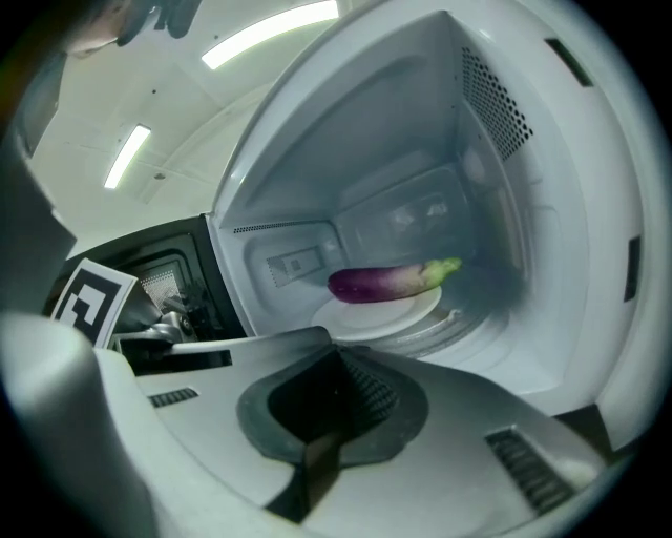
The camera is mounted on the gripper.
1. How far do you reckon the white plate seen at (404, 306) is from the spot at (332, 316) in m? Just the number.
0.084
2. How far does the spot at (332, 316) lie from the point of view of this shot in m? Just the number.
0.182
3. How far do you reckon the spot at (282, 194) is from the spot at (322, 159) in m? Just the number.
0.066
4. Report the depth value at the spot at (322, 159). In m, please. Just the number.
0.131
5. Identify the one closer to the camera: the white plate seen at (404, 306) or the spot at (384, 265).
white plate seen at (404, 306)
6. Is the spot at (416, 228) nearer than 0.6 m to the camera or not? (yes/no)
yes
